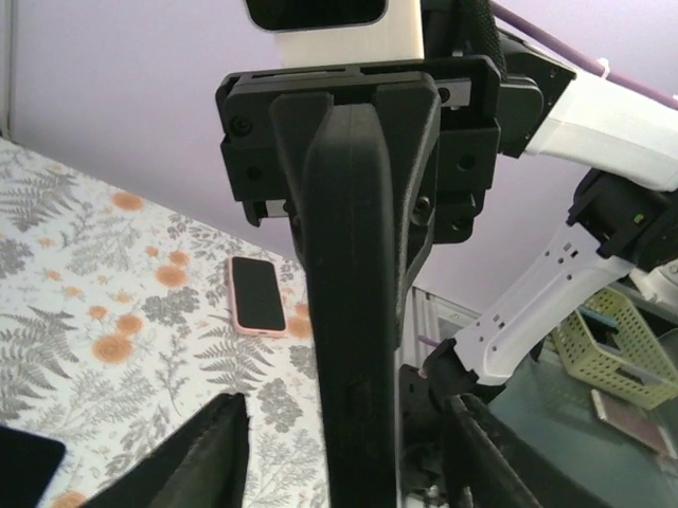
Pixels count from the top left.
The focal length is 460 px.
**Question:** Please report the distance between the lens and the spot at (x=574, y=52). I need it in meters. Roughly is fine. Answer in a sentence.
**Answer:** The spot at (x=574, y=52) sits 0.33 m from the camera.

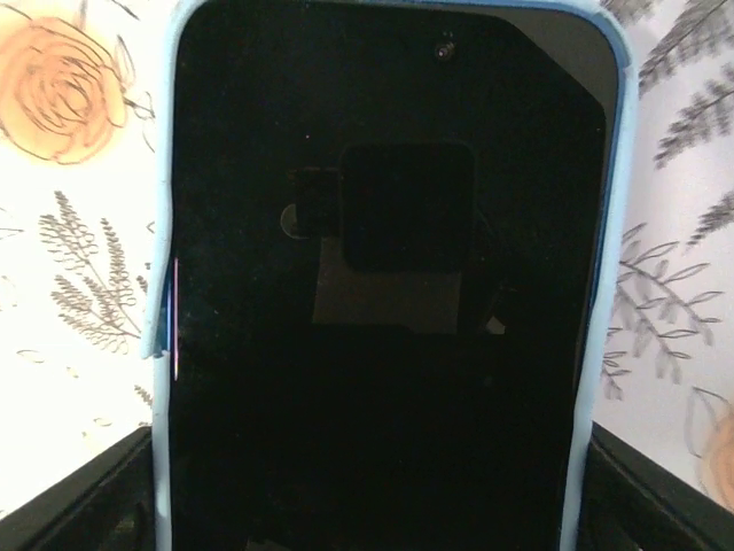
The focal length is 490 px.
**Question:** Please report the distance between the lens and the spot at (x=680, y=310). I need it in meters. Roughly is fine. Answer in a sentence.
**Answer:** The spot at (x=680, y=310) sits 0.10 m from the camera.

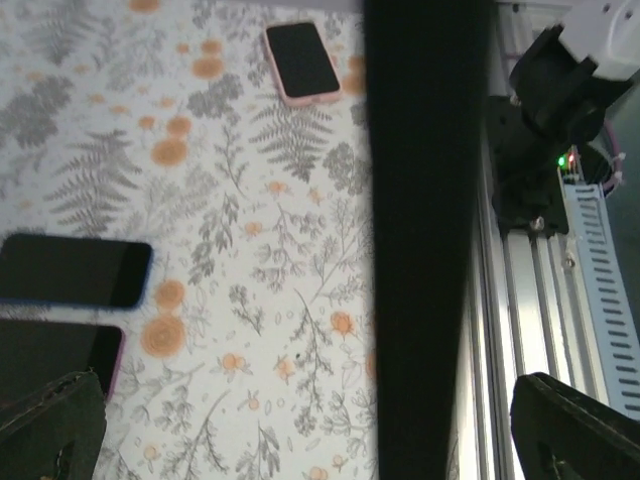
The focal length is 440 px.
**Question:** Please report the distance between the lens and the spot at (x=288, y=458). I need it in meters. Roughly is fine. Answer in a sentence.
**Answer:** The spot at (x=288, y=458) sits 0.35 m from the camera.

